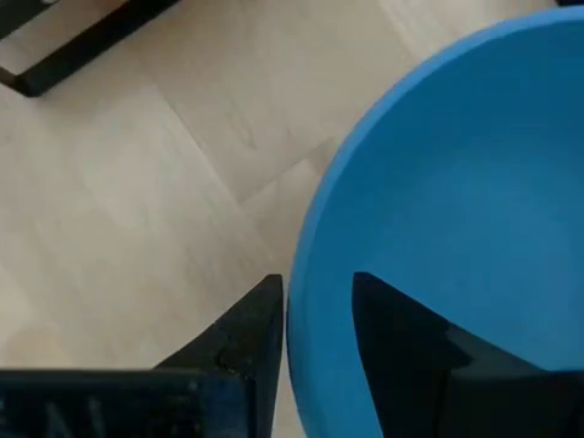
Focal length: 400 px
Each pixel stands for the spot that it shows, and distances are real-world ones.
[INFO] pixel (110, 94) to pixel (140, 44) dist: 24 mm
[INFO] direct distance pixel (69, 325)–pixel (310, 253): 117 mm
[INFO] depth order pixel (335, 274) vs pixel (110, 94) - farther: Pixel (110, 94)
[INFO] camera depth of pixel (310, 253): 96 mm
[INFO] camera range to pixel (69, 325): 155 mm
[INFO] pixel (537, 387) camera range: 41 mm
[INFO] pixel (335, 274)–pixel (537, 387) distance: 83 mm
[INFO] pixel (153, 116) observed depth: 160 mm
